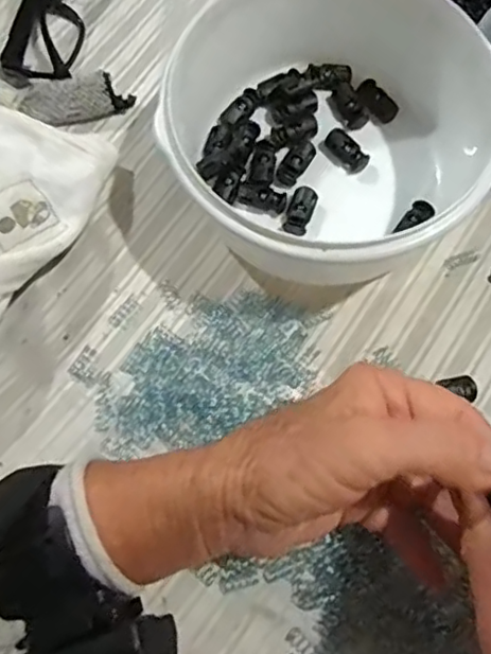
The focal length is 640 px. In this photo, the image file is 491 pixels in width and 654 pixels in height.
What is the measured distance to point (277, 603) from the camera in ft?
0.992

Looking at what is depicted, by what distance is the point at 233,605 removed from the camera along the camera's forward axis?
30.1 centimetres

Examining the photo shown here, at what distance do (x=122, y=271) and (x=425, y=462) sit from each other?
0.653ft

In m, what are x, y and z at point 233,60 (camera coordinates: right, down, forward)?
(-0.006, -0.147, 0.344)

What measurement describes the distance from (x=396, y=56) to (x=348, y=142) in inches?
2.13

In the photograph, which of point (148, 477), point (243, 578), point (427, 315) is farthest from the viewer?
point (427, 315)

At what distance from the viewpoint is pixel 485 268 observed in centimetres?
34.4

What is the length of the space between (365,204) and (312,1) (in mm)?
111

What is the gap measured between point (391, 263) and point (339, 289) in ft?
0.108

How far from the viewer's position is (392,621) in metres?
0.295

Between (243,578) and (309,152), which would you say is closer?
(243,578)

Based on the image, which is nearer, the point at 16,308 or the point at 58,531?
the point at 58,531

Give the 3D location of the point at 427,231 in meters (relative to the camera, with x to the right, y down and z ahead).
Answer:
(0.081, -0.042, 0.279)

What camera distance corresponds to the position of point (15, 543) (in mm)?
245

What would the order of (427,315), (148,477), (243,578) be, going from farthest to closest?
(427,315), (243,578), (148,477)

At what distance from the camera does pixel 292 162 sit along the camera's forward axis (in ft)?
1.172

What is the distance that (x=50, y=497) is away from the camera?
253mm

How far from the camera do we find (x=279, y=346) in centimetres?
33.3

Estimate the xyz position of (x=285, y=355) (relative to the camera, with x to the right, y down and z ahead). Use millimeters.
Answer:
(21, 15, 332)

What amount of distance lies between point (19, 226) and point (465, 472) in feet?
0.771

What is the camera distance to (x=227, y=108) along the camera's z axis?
0.368 meters

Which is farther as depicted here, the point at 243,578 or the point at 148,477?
the point at 243,578

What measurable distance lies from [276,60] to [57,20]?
0.142 m
